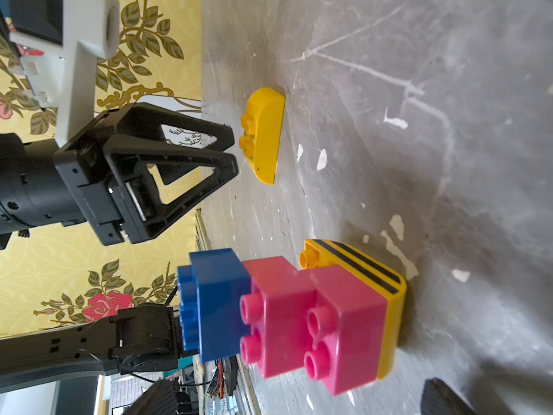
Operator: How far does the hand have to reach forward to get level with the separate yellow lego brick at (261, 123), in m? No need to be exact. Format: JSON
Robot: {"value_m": 0.16}
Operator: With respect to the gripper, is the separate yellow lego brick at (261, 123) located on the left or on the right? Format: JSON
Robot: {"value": "left"}
